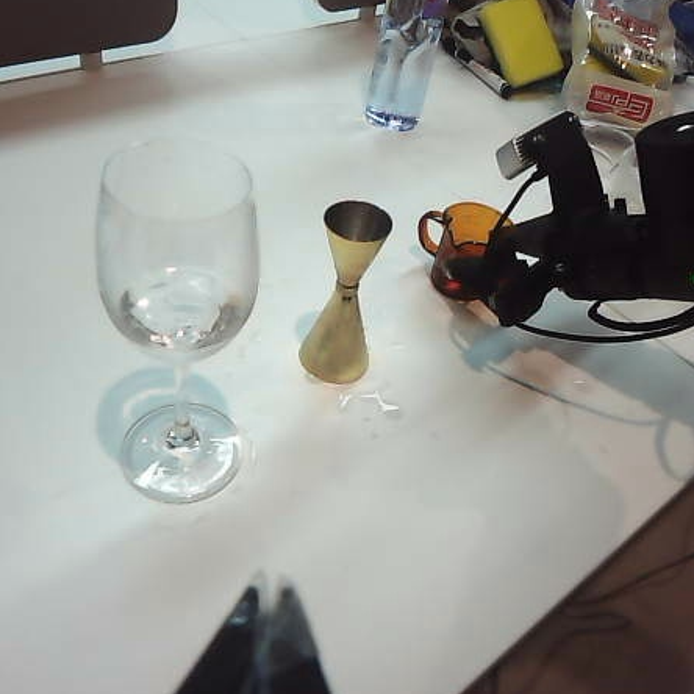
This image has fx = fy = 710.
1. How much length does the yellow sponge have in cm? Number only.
10.1
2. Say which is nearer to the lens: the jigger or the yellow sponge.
jigger
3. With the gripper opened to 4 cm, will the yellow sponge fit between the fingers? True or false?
false
